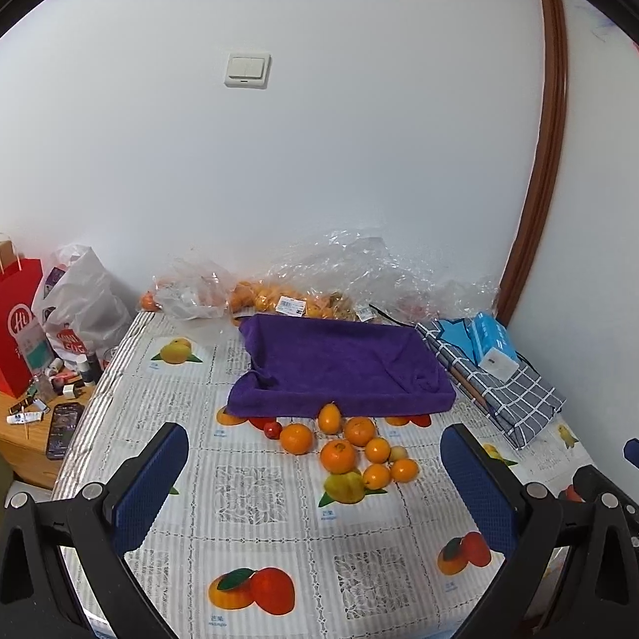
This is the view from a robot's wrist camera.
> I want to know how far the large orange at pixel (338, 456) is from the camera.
around 13.3 in
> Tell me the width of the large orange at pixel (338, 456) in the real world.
around 1.7 in
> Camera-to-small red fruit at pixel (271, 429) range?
around 14.8 in
